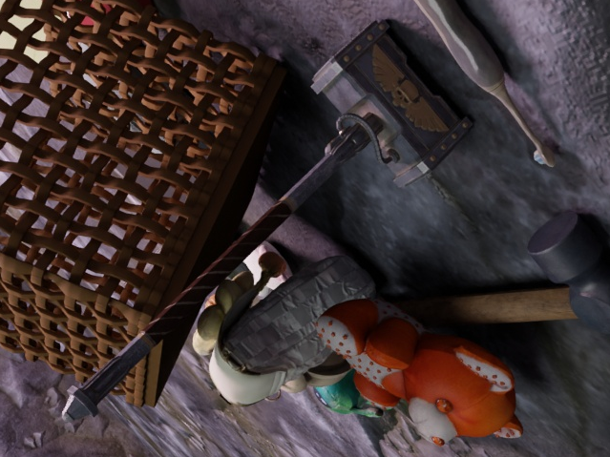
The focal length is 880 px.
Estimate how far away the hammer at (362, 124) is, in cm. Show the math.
Edge pixels: (61, 414), (433, 92)
Physical size parallel to the image plane ≈ 30.5 cm
Apparent size = √((433 - 61)² + (414 - 92)²) = 492 px
Distance = focal length × physical size / apparent size = 880 × 30.5 / 492 = 54.6 cm
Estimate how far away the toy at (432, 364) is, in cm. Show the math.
Edge pixels: (317, 321), (522, 433)
Physical size parallel to the image plane ≈ 20.0 cm
Apparent size = √((522 - 317)² + (433 - 321)²) = 234 px
Distance = focal length × physical size / apparent size = 880 × 20.0 / 234 = 75.2 cm
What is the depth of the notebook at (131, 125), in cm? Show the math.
Edge pixels: (126, 43), (126, 206)
Physical size parallel to the image plane ≈ 18.8 cm
Apparent size = 206 - 43 = 163 px
Distance = focal length × physical size / apparent size = 880 × 18.8 / 163 = 101.5 cm
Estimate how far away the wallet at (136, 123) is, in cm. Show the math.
Edge pixels: (78, 42), (204, 146)
Physical size parallel to the image plane ≈ 16.3 cm
Apparent size = √((204 - 78)² + (146 - 42)²) = 163 px
Distance = focal length × physical size / apparent size = 880 × 16.3 / 163 = 88.0 cm
